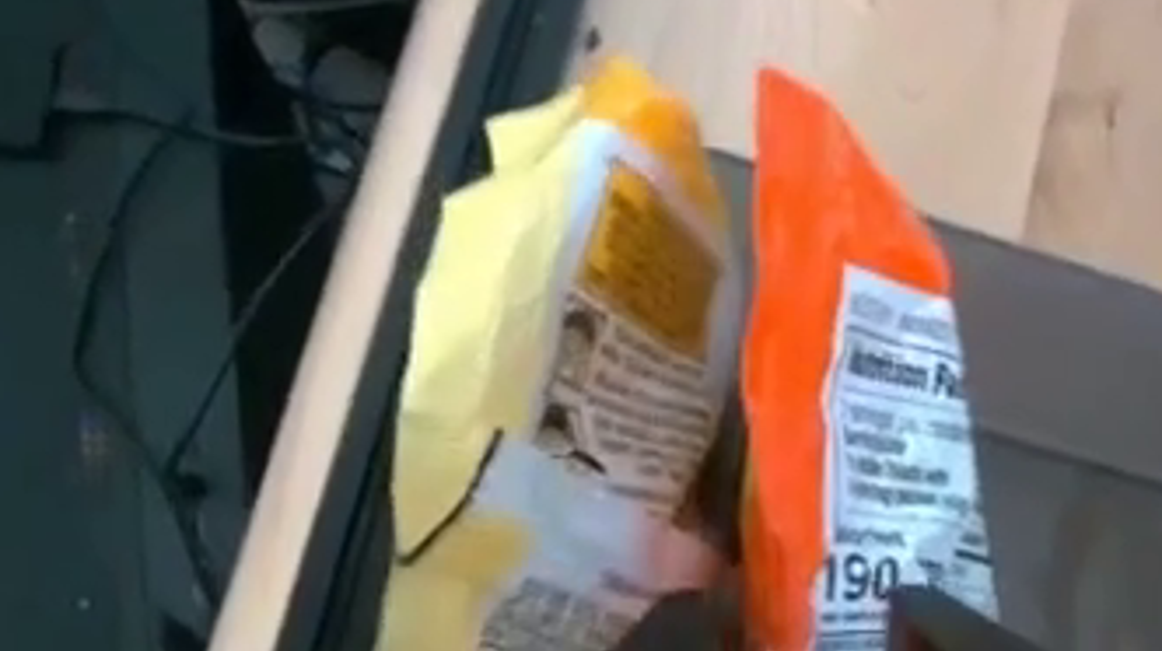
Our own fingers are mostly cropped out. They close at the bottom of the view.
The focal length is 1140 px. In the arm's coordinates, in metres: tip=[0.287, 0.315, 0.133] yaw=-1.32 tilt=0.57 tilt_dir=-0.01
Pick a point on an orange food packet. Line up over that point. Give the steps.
Orange food packet: pixel (848, 484)
Going straight down, the gripper lands at: (777, 623)
Offset right in the image ≈ 0.010 m
Offset up in the image ≈ 0.016 m
Image right, in the arm's axes = (cos(yaw), sin(yaw)) = (cos(-1.32), sin(-1.32)) = (0.248, -0.969)
Image up, in the arm's axes = (-sin(yaw), cos(yaw)) = (0.969, 0.248)
Move = offset right * image right + offset up * image up = 0.010 * (0.248, -0.969) + 0.016 * (0.969, 0.248) = (0.018, -0.006) m
New position = tip + move = (0.287, 0.315) + (0.018, -0.006) = (0.305, 0.309) m
Length of the move = sqrt(0.018^2 + (-0.006)^2) = 0.019 m
Lined up to begin with (within 0.02 m)? 0.019 < 0.02, so yes
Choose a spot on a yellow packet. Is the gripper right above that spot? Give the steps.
Yellow packet: pixel (554, 383)
Going straight down, the gripper lands at: (777, 623)
Offset right in the image ≈ -0.023 m
Offset up in the image ≈ 0.023 m
Image right, in the arm's axes = (cos(yaw), sin(yaw)) = (cos(-1.32), sin(-1.32)) = (0.248, -0.969)
Image up, in the arm's axes = (-sin(yaw), cos(yaw)) = (0.969, 0.248)
Move = offset right * image right + offset up * image up = -0.023 * (0.248, -0.969) + 0.023 * (0.969, 0.248) = (0.017, 0.028) m
New position = tip + move = (0.287, 0.315) + (0.017, 0.028) = (0.304, 0.343) m
Length of the move = sqrt(0.017^2 + 0.028^2) = 0.033 m
Lined up (within 0.02 m)? 0.033 >= 0.02, so no
